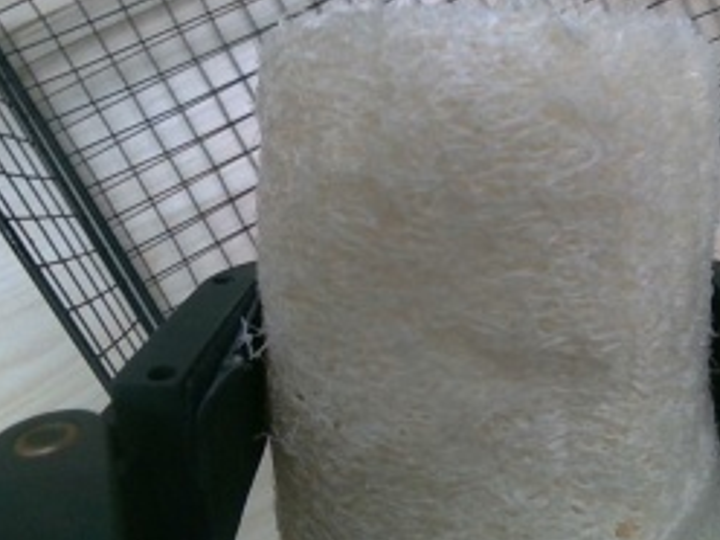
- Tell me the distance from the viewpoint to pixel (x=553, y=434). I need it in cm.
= 6.8
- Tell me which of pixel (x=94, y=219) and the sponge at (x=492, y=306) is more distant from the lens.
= pixel (x=94, y=219)
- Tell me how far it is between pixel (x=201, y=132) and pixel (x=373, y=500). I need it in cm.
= 19.4
